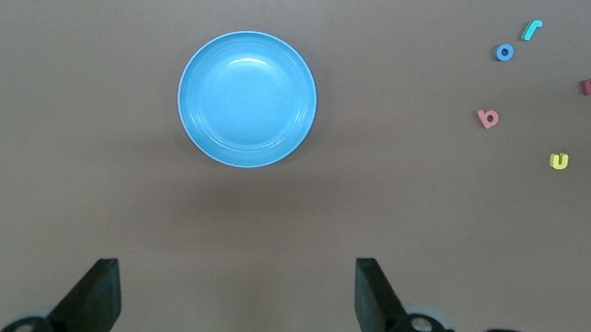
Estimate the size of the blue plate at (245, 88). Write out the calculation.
True span ≈ 19.6 cm
Edge pixels: (178, 99), (316, 99)
Span in the image = 316 − 178 = 138 px
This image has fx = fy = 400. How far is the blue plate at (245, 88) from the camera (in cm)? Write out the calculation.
Depth = focal length × true span ÷ span in the image = 400 × 19.6 ÷ 138 = 56.8 cm
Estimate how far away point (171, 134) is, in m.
0.601
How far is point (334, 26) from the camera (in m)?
0.579
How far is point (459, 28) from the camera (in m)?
0.583
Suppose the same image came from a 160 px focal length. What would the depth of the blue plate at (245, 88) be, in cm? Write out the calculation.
Depth = focal length × true span ÷ span in the image = 160 × 19.6 ÷ 138 = 22.7 cm
